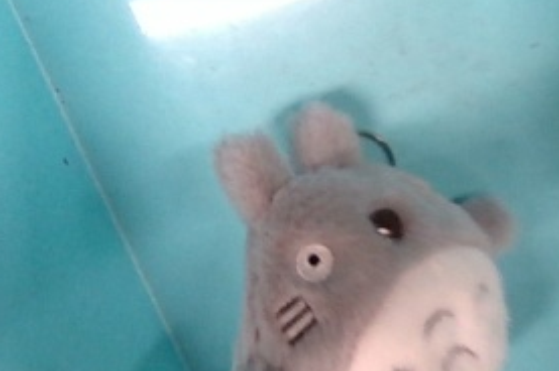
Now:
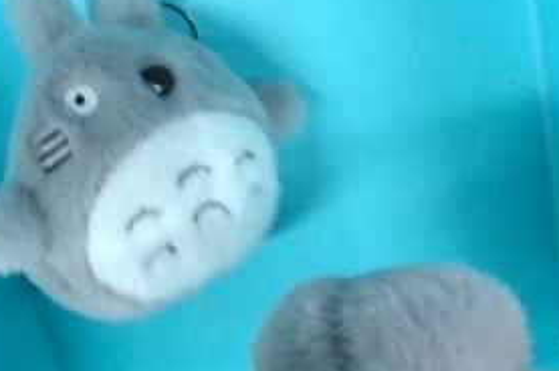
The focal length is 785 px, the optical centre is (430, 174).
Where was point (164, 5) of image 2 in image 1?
[360, 135]
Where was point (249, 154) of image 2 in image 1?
[483, 288]
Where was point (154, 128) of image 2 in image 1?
[395, 279]
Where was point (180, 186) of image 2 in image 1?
[427, 337]
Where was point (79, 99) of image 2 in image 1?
[313, 260]
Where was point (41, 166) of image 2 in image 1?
[284, 339]
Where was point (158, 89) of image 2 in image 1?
[388, 235]
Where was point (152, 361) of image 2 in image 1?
out of view
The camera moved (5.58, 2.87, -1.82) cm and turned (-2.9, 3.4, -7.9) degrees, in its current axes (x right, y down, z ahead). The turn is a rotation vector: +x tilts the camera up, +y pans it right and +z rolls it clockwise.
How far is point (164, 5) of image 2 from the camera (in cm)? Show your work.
Same point in image 1: (360, 135)
Lens distortion: small
Corrected for the turn = (360, 135) rotated by (2.9, -3.4, 7.9) degrees = (321, 82)
Parallax in x = 321 - 164 = 157 px
Pixels from centre = 321 - 430 = -109 px
Depth = (focal length * move right - pixels from centre * move ahead) / parallax = (785 * 5.58 - (-109) * (-1.82)) / 157 = (4380.3 - 198.38) / 157 = 4181.92 / 157 = 26.6 cm
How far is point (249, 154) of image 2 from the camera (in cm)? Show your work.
Same point in image 1: (483, 288)
Lens distortion: small
Corrected for the turn = (483, 288) rotated by (2.9, -3.4, 7.9) degrees = (423, 251)
Parallax in x = 423 - 249 = 174 px
Pixels from centre = 423 - 430 = -7 px
Depth = (focal length * move right - pixels from centre * move ahead) / parallax = (785 * 5.58 - (-7) * (-1.82)) / 174 = (4380.3 - 12.74) / 174 = 4367.56 / 174 = 25.1 cm
